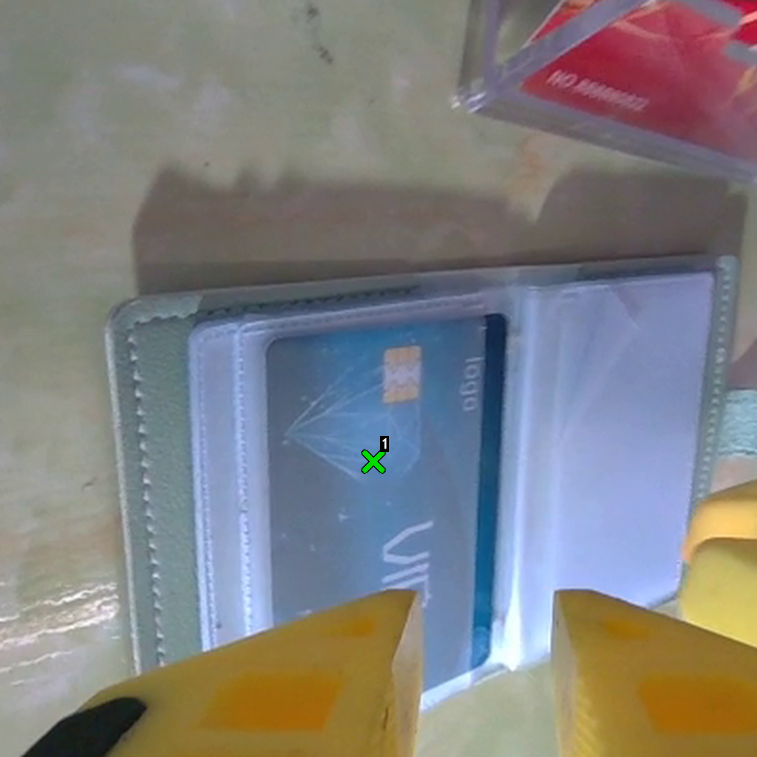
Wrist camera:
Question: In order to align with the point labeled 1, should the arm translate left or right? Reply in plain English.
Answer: Left, I think.

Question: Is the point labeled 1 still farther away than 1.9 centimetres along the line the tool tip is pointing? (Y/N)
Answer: Y

